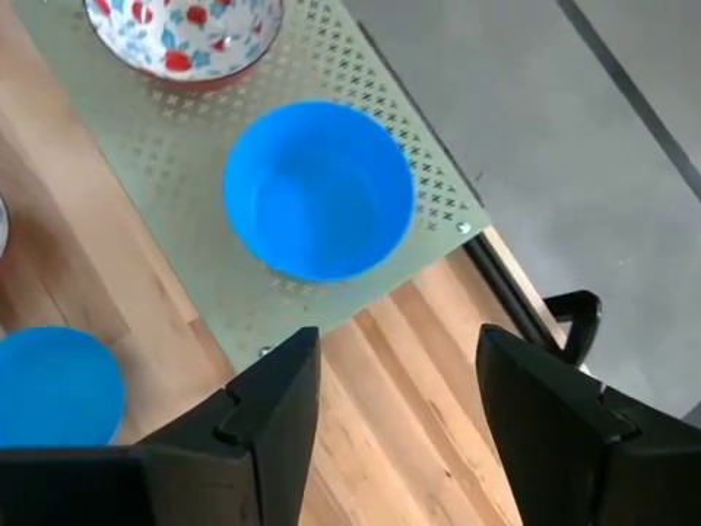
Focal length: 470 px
Going by the hand-eye camera, the hand must shift toward the solid blue mini bowl seen at column 40, row 396 down.
To center on the solid blue mini bowl seen at column 40, row 396, the arm must translate left.
